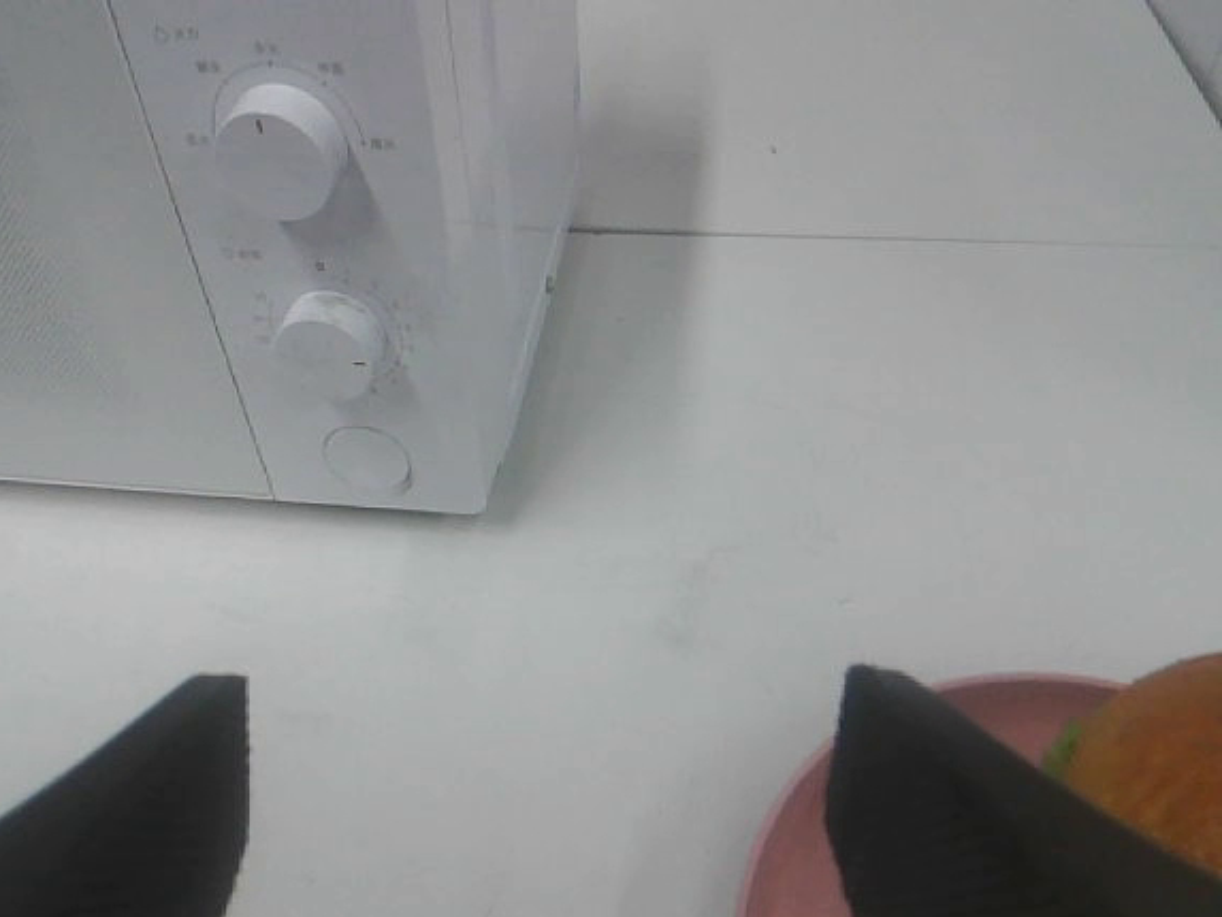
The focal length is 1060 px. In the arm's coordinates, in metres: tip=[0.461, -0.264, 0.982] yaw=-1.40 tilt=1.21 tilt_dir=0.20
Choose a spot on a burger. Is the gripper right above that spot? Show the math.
Burger: at (1163, 751)
Going straight down, the gripper lands: below the image
Error right in the image ≈ 0.152 m
Error up in the image ≈ 0.085 m
Image right, in the arm's axes = (cos(yaw), sin(yaw)) = (cos(-1.40), sin(-1.40)) = (0.170, -0.985)
Image up, in the arm's axes = (-sin(yaw), cos(yaw)) = (0.985, 0.170)
Move = error right · image right + error up · image up = 0.152 · (0.170, -0.985) + 0.085 · (0.985, 0.170) = (0.110, -0.135) m
Target = tip + move = (0.461, -0.264) + (0.110, -0.135) = (0.571, -0.399) m
Distance to move = √(0.110² + (-0.135)²) = 0.174 m
Lined up (within 0.02 m)? 0.174 ≥ 0.02, so no
